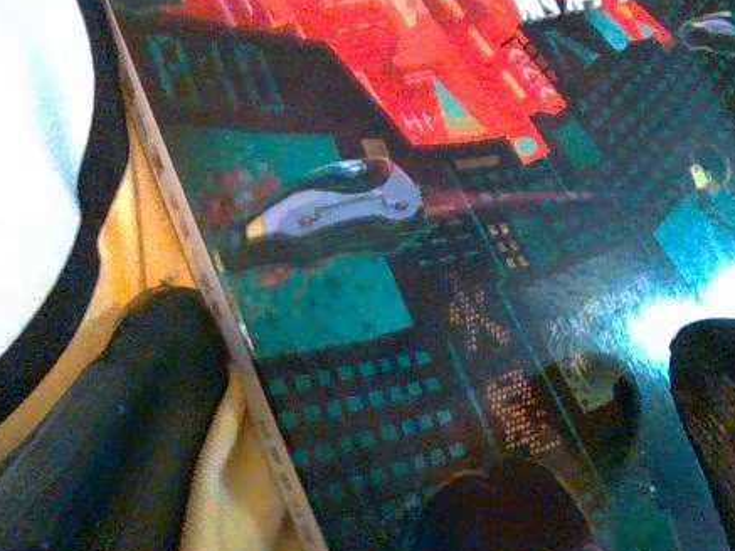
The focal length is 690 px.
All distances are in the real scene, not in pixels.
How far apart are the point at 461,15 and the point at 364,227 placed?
43 mm

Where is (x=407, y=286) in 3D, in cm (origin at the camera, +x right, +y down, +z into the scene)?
(0.6, 0.2, 9.5)

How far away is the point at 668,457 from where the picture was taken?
0.337 ft

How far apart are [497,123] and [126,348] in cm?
6.6

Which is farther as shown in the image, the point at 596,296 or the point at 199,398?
the point at 596,296

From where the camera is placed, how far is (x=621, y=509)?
9.7cm

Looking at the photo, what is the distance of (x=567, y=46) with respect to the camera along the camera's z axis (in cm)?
11.9

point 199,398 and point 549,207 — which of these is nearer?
point 199,398

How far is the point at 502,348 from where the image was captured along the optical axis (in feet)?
0.321

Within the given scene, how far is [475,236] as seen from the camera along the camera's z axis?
102mm

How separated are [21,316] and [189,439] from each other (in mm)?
26

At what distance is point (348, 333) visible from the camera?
0.297 ft

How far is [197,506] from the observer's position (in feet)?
0.274

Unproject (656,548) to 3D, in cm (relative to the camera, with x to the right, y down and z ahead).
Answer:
(4.2, 4.0, 9.8)

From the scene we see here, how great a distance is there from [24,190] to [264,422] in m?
0.043

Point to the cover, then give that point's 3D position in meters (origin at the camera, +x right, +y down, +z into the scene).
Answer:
[497, 262], at (0.019, -0.002, 0.102)

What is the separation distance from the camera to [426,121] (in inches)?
4.11
